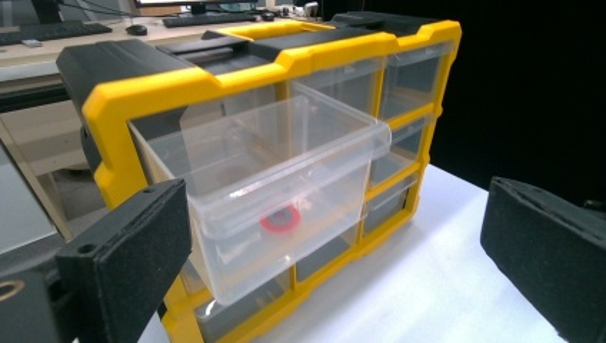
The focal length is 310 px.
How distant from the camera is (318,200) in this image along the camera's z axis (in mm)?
189

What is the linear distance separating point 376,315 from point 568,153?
32.96 inches

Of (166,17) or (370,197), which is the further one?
(166,17)

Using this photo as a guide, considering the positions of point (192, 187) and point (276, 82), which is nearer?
point (192, 187)

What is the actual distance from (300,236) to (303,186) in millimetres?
56

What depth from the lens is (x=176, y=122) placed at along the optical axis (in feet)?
0.659

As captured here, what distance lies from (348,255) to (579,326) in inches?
15.20

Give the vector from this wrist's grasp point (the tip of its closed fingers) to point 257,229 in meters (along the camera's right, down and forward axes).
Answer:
(-0.034, 0.023, 0.053)

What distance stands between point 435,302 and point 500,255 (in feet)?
1.222

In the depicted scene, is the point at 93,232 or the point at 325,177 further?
the point at 325,177

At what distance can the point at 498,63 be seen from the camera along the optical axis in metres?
0.910

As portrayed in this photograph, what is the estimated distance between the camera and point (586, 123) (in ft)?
2.653

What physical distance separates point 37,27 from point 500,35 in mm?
1742

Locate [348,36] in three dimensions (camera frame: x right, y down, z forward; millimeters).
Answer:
(41, -124, 284)

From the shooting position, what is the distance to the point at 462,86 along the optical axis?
101.5cm

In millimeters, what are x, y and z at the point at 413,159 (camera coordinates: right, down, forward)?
(164, -18, 462)

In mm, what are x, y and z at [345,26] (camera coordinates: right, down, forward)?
(47, -162, 345)

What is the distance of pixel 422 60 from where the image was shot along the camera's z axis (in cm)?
36.1

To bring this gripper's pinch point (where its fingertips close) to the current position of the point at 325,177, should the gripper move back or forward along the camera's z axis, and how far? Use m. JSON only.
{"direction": "forward", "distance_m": 0.040}

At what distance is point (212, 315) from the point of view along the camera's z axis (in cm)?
29.5

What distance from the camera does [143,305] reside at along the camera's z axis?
7.0 centimetres

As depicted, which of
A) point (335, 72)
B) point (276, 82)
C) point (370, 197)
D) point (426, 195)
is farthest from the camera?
point (426, 195)

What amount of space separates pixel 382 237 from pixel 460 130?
768mm

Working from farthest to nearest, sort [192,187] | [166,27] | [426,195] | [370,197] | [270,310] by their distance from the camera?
1. [166,27]
2. [426,195]
3. [370,197]
4. [270,310]
5. [192,187]

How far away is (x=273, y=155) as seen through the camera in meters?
0.229

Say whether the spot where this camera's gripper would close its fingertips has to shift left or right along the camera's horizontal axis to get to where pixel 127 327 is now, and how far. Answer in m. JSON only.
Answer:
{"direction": "left", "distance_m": 0.046}

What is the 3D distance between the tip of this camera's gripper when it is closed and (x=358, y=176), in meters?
0.092
